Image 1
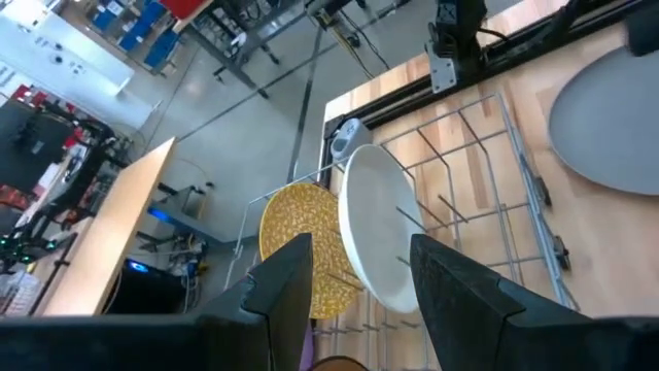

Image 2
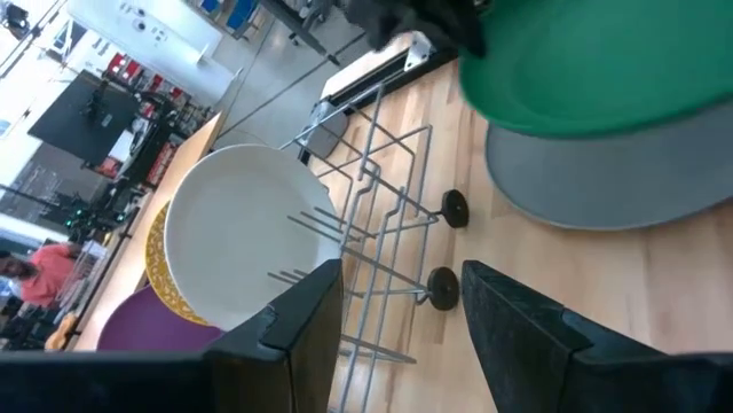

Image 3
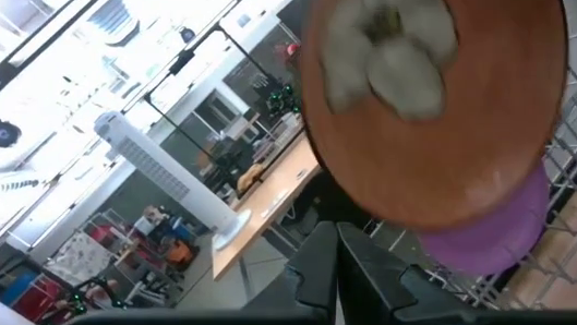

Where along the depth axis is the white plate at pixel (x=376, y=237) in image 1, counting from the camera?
43.2 cm or so.
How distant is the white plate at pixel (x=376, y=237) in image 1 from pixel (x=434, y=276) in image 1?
About 35.0 cm apart.
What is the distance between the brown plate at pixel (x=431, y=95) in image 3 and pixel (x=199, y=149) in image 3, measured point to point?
299.1 cm
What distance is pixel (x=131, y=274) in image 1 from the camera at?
Roughly 222.8 cm.
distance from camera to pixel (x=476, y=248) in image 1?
Looks like 50.4 cm.
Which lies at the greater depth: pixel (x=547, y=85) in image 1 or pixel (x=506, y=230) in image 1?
The more distant is pixel (x=547, y=85) in image 1.
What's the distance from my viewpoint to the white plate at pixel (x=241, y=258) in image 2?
43.3 cm.
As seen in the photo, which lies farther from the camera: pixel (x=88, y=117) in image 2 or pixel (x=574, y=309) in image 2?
That would be pixel (x=88, y=117) in image 2.
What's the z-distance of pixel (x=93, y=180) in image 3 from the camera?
Somewhere near 472.1 cm.
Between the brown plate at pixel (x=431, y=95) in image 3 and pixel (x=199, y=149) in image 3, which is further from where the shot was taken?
My answer is pixel (x=199, y=149) in image 3.
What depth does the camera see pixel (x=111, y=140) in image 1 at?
Roughly 252.6 cm.
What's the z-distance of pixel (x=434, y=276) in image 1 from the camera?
About 8.7 cm from the camera.
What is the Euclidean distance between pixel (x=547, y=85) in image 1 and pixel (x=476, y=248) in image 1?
Looks like 31.3 cm.
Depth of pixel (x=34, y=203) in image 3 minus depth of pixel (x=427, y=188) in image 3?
Just about 439.0 cm.
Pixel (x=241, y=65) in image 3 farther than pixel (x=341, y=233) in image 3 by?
303.0 cm behind.
